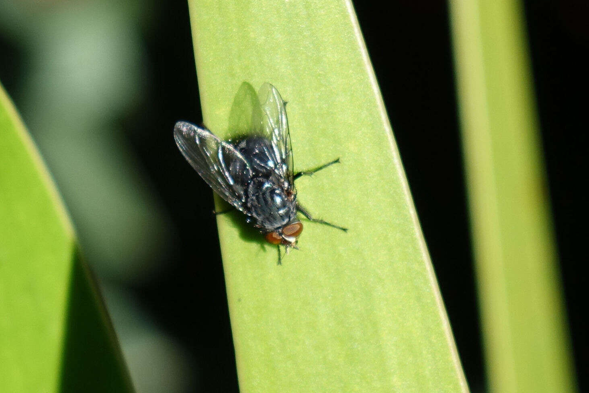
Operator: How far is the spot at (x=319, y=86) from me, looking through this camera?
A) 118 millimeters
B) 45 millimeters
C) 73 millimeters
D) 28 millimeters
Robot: B) 45 millimeters
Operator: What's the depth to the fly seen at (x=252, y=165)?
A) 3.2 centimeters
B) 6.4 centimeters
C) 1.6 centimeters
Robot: B) 6.4 centimeters
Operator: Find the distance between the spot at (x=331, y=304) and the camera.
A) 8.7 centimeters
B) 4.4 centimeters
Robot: B) 4.4 centimeters
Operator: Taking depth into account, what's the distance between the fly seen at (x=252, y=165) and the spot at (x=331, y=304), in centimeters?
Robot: 2.1 centimeters
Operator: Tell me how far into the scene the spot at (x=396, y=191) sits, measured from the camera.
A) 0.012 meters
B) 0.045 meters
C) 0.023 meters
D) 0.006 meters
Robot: B) 0.045 meters
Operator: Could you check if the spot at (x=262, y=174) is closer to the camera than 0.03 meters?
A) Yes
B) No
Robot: B) No
